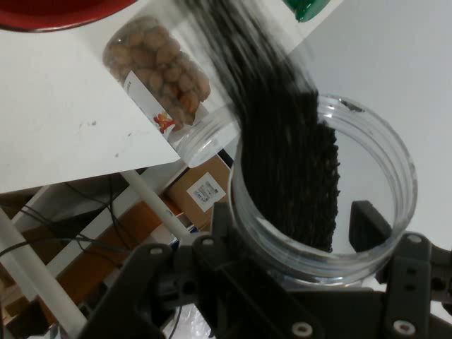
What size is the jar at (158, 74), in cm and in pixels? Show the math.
Actual span ≈ 12.9 cm
Opposite edges: (121, 28), (220, 149)
Span in pixels = √((220 − 121)² + (149 − 28)²) = 156 px
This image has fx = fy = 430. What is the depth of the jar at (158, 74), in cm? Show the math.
Distance = focal length × actual span ÷ span in pixels = 430 × 12.9 ÷ 156 = 35.6 cm
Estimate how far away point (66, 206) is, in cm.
153.3
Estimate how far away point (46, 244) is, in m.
1.51
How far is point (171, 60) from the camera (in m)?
0.35
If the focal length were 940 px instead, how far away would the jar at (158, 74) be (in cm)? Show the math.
Distance = focal length × actual span ÷ span in pixels = 940 × 12.9 ÷ 156 = 77.7 cm
